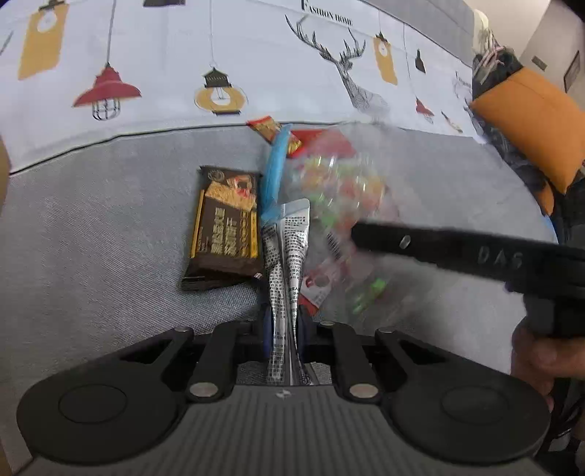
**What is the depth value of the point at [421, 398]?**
2.1 in

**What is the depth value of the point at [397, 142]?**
15.4 in

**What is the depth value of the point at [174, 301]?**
6.1 in

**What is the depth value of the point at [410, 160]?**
14.6 in

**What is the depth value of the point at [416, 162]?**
14.8 in

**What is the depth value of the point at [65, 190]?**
6.6 in

